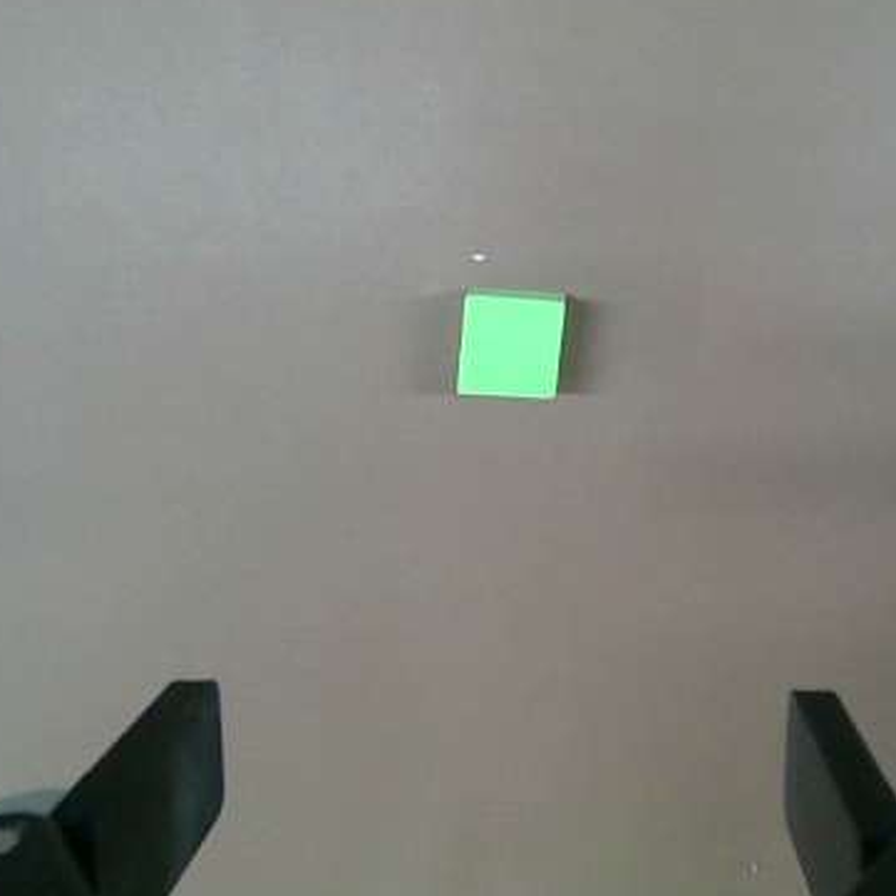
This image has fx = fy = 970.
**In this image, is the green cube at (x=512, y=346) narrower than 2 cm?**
No.

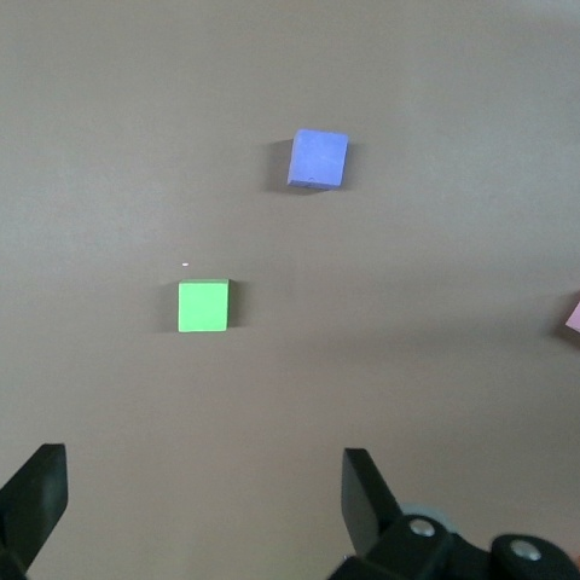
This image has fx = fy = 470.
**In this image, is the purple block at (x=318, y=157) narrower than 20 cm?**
Yes.

